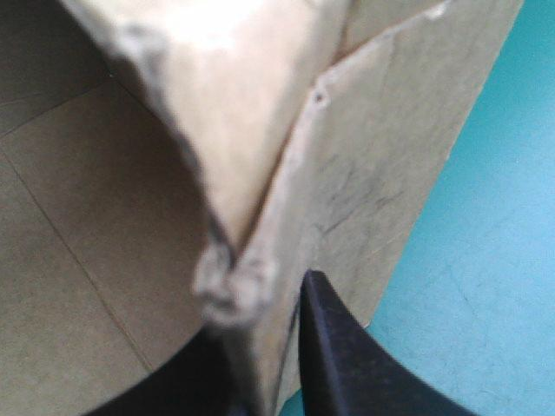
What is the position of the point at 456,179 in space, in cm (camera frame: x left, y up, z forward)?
(-11.4, 1.8, 27.4)

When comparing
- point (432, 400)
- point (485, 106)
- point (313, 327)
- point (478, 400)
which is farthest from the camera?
point (485, 106)

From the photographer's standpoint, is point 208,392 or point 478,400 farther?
point 478,400

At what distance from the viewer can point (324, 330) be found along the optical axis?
88 mm

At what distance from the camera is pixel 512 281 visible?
0.772 ft

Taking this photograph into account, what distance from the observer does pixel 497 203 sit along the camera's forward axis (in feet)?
0.854

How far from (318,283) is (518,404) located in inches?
6.19

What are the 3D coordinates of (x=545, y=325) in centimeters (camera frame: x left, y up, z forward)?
(-13.5, -5.9, 22.2)

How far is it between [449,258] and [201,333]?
0.637 feet

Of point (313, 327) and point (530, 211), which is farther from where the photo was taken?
point (530, 211)

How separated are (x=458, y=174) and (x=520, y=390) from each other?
0.127 m

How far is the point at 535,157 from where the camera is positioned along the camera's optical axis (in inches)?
10.86

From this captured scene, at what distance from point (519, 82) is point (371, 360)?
0.308 m

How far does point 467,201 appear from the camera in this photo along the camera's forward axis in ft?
0.864

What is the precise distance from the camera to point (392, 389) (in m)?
0.068

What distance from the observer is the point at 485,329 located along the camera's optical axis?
224mm

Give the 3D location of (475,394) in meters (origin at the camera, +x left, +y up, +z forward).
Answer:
(-0.094, -0.088, 0.210)

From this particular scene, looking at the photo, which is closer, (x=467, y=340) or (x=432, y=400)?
(x=432, y=400)

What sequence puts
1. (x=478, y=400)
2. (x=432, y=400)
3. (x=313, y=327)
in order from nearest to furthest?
(x=432, y=400)
(x=313, y=327)
(x=478, y=400)

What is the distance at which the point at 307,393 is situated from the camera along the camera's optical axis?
0.103 m

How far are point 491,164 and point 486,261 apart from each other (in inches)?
2.77

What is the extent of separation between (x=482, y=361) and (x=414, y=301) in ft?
0.134

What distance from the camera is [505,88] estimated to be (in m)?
0.311
